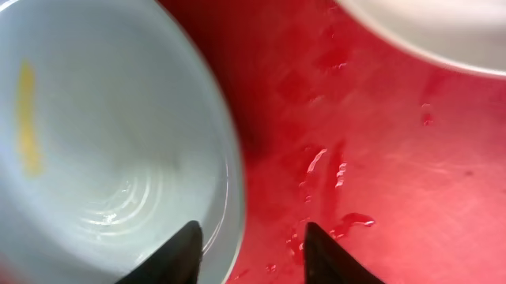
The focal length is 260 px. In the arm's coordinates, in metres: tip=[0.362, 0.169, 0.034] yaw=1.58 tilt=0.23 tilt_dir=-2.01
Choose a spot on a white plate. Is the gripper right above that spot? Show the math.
White plate: pixel (132, 135)
Where the gripper would land: (266, 184)
Gap right in the picture ≈ -0.067 m
Gap up in the picture ≈ 0.025 m
Picture right, in the arm's axes = (cos(yaw), sin(yaw)) = (cos(1.58), sin(1.58)) = (-0.009, 1.000)
Picture up, in the arm's axes = (-sin(yaw), cos(yaw)) = (-1.000, -0.009)
Move = gap right × picture right + gap up × picture up = -0.067 × (-0.009, 1.000) + 0.025 × (-1.000, -0.009) = (-0.024, -0.067) m
New position = tip + move = (0.362, 0.169) + (-0.024, -0.067) = (0.338, 0.102) m
Distance to move = √((-0.024)² + (-0.067)²) = 0.071 m
Lined up (within 0.02 m)? 0.071 ≥ 0.02, so no
